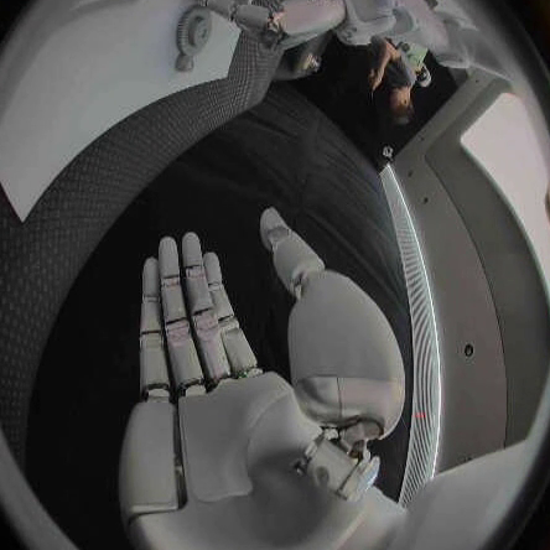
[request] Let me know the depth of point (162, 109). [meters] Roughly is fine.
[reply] 0.16 m
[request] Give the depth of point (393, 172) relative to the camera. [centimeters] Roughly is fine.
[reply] 222 cm
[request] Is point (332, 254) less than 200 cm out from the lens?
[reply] yes
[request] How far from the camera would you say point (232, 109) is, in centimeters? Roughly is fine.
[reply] 36 cm
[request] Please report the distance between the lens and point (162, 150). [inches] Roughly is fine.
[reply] 8 in
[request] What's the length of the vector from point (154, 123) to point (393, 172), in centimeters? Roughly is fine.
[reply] 324 cm
